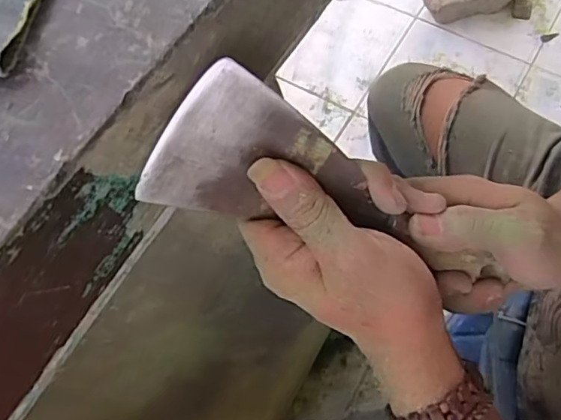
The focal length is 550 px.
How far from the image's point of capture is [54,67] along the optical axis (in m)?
0.218

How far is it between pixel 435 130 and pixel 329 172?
1.107 feet

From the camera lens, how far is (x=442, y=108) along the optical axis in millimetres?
551

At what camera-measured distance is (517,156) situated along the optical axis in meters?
0.511

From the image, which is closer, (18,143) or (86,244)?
(18,143)

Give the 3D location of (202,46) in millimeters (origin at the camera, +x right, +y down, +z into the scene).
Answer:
(-30, -67, 224)

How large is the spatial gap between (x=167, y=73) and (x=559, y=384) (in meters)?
0.292

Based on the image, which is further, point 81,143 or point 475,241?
point 475,241

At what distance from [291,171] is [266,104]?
3.1 centimetres

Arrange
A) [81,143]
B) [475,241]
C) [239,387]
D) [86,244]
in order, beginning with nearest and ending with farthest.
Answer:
[81,143], [86,244], [475,241], [239,387]

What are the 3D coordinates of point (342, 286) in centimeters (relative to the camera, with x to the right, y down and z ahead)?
(2.8, 3.1, 23.8)

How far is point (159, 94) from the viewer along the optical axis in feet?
0.722

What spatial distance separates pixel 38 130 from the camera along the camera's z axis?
0.683 ft

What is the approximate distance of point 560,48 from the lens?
1152 millimetres

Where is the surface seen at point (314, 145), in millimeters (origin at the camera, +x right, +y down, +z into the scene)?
(16, -29, 249)

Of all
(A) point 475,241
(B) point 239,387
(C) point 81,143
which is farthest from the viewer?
(B) point 239,387

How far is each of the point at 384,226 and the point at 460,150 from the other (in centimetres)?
30.5

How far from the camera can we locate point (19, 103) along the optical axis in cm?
21.4

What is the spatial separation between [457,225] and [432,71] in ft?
1.178

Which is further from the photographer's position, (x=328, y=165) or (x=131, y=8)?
(x=328, y=165)

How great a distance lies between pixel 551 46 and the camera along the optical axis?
115.8 cm

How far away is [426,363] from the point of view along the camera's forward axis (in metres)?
0.253
